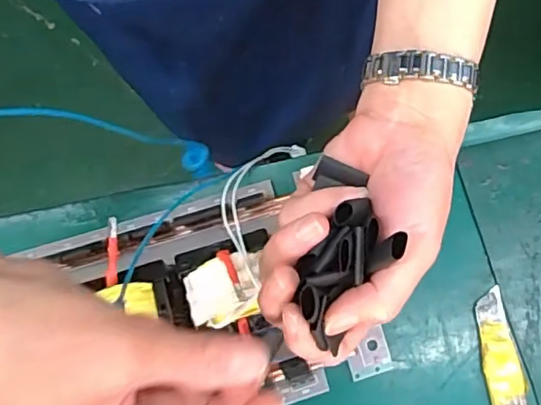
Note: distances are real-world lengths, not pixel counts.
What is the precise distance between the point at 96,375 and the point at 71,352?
0.011 m

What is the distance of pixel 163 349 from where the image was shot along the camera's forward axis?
0.226m

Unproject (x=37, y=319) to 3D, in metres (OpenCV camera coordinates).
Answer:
(-0.075, 0.038, 0.212)

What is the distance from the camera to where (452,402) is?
0.341 m

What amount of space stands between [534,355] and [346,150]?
0.184 m

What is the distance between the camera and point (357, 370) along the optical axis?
35.0cm

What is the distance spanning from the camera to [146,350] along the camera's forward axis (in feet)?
0.730

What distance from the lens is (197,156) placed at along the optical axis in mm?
377

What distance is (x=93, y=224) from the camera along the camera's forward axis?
402 millimetres

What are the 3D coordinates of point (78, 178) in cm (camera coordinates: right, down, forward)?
(-36.9, -5.1, 124.7)

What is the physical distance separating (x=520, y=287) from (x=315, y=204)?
16.9 centimetres

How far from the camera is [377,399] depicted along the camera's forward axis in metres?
0.347

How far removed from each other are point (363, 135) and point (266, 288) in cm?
8.6

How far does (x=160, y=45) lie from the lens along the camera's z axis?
23.26 inches

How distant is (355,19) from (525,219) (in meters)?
0.401

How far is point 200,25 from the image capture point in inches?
22.39

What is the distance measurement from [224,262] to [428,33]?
0.537 feet

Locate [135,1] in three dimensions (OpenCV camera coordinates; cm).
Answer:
(-11.5, -17.8, 53.7)
